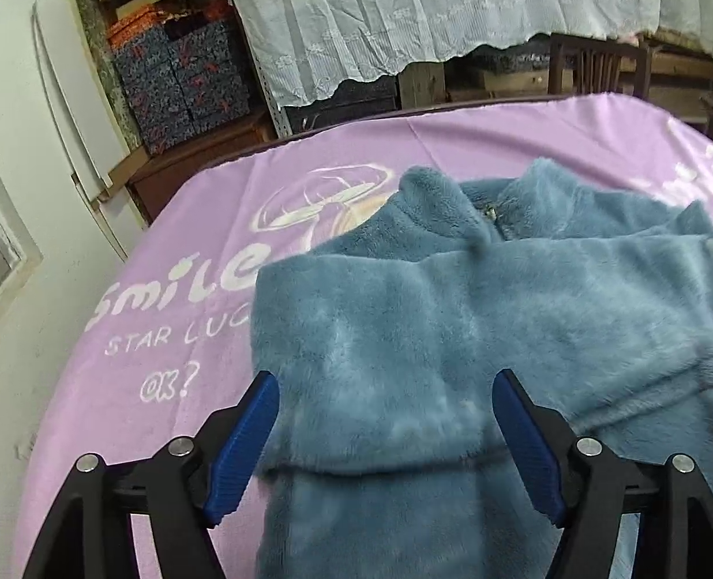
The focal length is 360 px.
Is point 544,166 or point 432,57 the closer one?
point 544,166

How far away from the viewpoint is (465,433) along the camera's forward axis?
12.8cm

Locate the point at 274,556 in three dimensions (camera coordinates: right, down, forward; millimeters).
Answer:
(-37, 111, 115)

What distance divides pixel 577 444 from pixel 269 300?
7.14 inches

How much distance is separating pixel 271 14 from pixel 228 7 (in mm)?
376

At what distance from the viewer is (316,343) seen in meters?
0.172

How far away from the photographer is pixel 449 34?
83.9 cm

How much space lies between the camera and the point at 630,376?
114 mm

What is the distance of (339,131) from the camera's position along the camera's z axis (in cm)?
51.2

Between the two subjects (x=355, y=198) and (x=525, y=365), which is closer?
(x=525, y=365)

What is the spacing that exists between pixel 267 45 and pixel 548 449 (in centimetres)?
113.9

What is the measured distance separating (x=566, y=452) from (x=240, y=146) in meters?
1.260

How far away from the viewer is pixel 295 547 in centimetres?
11.7

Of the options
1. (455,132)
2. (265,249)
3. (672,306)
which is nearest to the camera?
(672,306)

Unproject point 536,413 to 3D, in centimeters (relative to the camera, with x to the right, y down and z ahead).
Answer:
(4.9, 3.5, 8.4)

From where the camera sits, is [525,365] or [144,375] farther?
[144,375]

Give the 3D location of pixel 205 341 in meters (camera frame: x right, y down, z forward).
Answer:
(-0.117, 0.039, 0.252)

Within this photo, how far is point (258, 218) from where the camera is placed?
0.377 metres

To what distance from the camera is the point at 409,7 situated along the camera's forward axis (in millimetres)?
781

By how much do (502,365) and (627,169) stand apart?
323 millimetres

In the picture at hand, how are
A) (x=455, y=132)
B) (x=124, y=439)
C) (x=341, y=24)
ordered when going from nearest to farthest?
(x=124, y=439) → (x=455, y=132) → (x=341, y=24)

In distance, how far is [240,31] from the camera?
949 millimetres

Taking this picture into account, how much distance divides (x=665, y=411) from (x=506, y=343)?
9.0 centimetres
